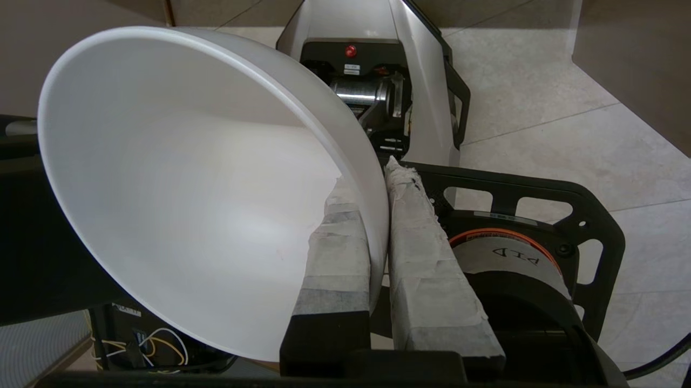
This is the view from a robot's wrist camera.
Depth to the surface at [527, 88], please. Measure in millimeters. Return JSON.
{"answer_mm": 991}
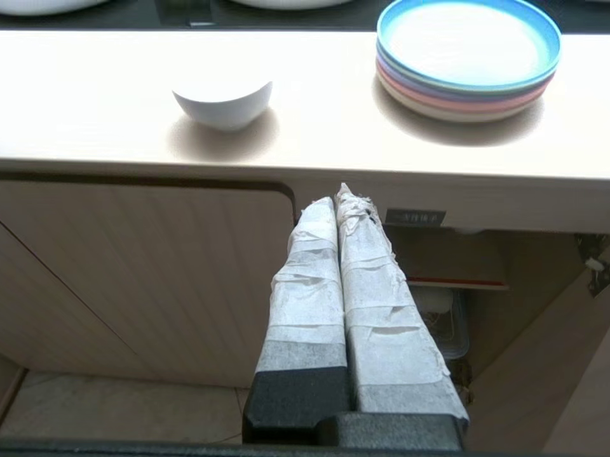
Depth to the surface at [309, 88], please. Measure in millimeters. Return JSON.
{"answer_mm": 490}
